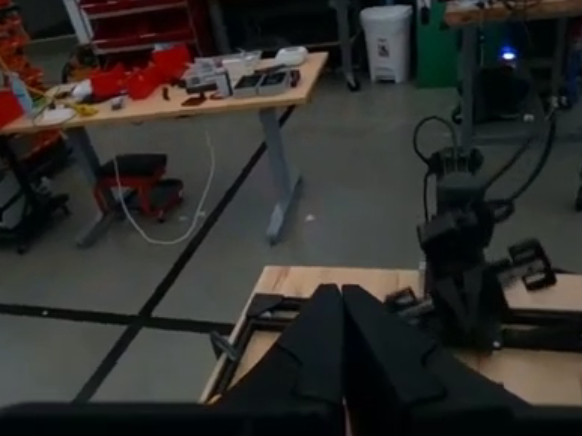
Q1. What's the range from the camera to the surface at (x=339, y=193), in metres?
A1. Roughly 3.063 m.

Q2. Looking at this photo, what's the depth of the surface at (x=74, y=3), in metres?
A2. Roughly 5.062 m.

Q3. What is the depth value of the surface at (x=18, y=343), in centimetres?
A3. Roughly 233.4 cm.

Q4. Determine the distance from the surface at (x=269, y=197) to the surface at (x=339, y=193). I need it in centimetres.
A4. Roughly 44.4 cm.

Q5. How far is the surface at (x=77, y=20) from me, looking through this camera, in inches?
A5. Roughly 204.5 in.

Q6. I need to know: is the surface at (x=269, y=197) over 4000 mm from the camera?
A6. No.

